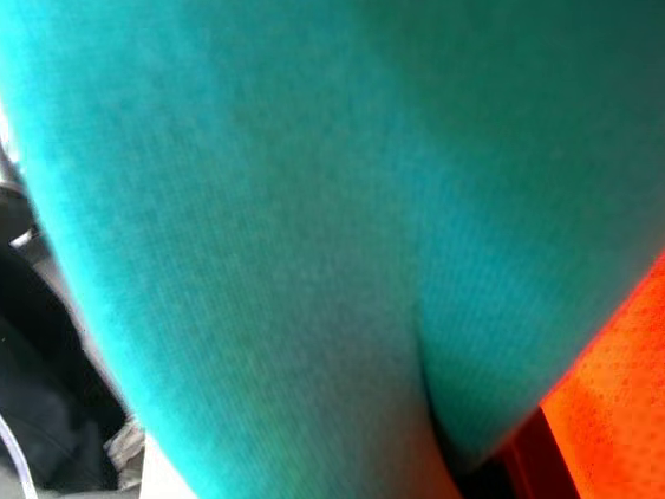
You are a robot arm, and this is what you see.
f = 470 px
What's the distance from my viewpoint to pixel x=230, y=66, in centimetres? Along the camera's viewing axis, pixel x=230, y=66 is 4.7 cm out.
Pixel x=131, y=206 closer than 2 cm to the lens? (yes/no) no
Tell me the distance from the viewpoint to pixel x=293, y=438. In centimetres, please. Pixel x=293, y=438 is at a depth of 5.5 cm.
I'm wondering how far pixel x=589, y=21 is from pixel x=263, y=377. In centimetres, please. The real-world distance between pixel x=263, y=377 and pixel x=589, y=21 is approximately 5.2 cm.
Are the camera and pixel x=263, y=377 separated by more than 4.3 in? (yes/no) no
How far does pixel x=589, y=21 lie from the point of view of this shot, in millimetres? The z-distance from the camera to pixel x=589, y=21 is 47 mm.
